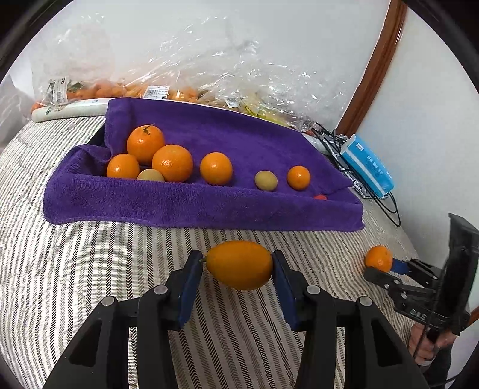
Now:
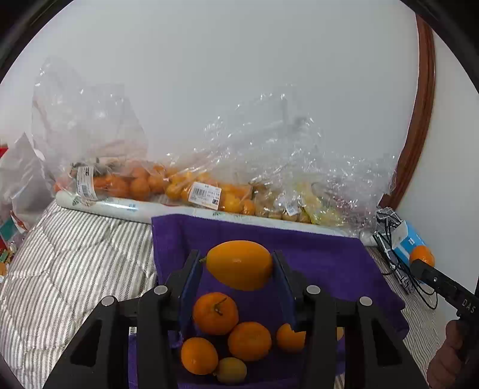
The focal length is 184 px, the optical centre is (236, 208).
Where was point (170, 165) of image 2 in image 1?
[130, 75]
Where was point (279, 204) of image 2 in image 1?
[221, 99]
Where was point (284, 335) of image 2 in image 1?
[207, 160]
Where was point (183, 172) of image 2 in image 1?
[140, 78]
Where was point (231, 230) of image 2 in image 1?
[173, 106]
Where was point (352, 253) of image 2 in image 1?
[293, 142]
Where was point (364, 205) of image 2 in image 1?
[305, 104]
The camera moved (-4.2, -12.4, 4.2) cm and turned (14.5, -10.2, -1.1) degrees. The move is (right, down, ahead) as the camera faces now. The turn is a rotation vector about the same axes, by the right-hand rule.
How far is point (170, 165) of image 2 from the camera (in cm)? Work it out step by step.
Match in image 1: (130, 75)
Lens distortion: too large to triangulate
Depth ≈ 32.9 cm
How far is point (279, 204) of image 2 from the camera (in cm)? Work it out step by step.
Match in image 1: (221, 99)
Lens distortion: too large to triangulate
Depth ≈ 32.3 cm
